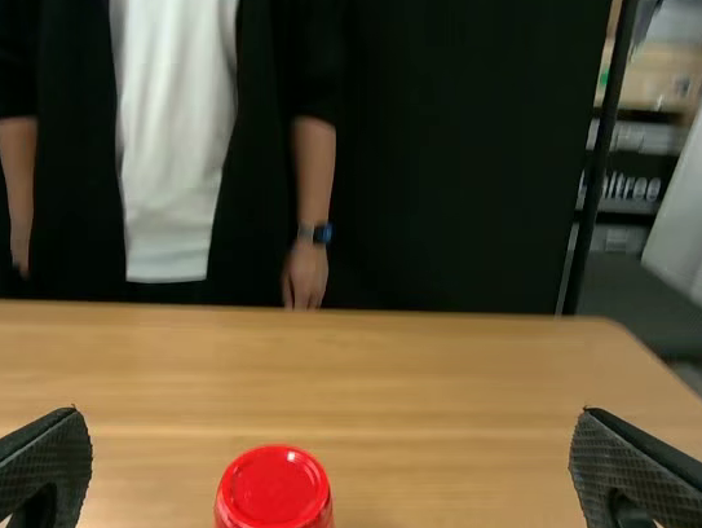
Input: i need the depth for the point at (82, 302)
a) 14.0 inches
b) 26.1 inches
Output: b
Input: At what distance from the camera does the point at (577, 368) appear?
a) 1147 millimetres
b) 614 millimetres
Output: b
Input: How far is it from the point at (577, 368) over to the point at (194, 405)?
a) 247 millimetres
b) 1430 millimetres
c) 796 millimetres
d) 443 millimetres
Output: d
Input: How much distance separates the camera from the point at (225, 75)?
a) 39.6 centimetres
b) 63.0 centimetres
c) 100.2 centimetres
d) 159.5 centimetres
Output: b
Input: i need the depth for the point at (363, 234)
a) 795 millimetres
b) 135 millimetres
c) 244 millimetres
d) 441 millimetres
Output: a
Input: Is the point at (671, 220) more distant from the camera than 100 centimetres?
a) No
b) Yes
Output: b
